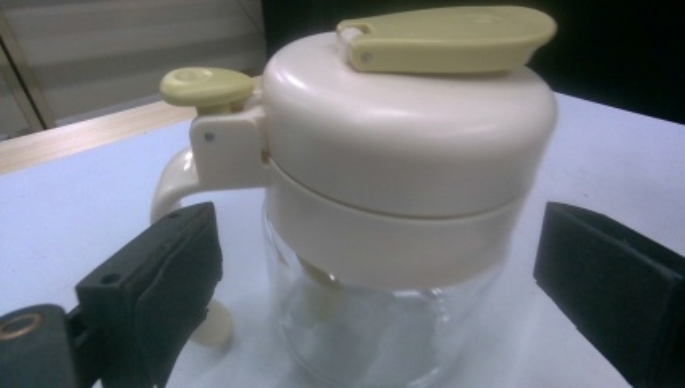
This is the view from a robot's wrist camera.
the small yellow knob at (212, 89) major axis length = 2 cm
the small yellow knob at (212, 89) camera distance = 8 cm
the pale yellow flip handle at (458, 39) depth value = 8 cm
